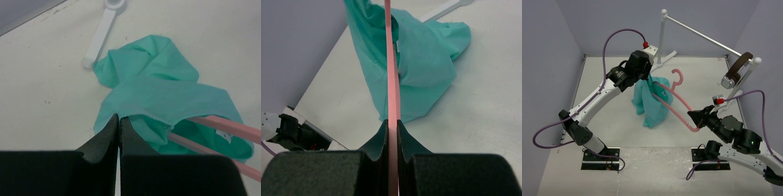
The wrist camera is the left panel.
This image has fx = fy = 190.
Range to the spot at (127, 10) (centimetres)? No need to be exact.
Around 50 cm.

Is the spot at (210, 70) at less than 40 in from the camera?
Yes

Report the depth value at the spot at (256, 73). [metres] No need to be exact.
That's 0.44 m.

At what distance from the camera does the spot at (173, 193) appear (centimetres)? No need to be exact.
3 cm from the camera.

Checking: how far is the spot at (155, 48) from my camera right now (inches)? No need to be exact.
About 17 in from the camera.

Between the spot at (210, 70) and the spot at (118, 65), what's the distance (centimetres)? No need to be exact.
Just about 22 cm.

